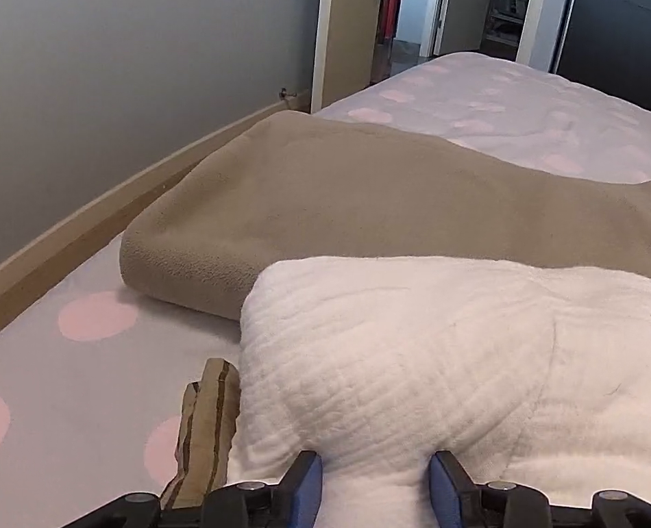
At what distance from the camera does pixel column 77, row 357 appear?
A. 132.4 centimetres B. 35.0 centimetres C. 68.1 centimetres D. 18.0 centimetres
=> B.
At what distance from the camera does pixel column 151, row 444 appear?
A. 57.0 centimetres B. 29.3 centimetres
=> B.
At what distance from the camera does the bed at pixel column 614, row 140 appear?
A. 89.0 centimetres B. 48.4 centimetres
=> A.
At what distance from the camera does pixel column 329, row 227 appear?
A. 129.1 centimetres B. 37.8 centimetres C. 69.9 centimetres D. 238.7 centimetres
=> B.
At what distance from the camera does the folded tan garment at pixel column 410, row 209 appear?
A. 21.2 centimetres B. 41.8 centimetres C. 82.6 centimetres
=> B.
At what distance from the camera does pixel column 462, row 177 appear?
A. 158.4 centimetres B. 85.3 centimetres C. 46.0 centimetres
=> C.
